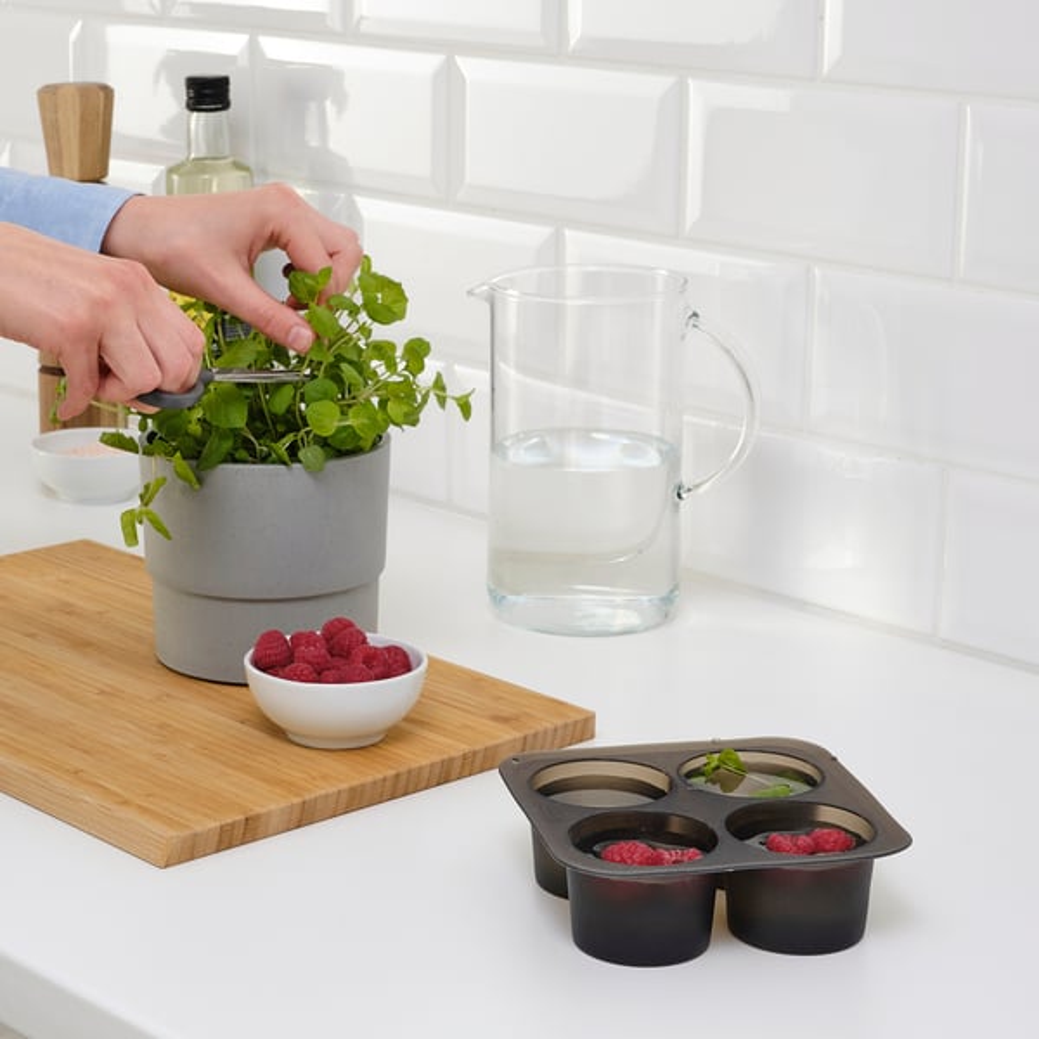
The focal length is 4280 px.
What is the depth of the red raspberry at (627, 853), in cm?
213.6
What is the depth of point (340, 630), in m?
2.357
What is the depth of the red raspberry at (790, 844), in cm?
214.6
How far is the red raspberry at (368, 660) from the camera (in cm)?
233.9
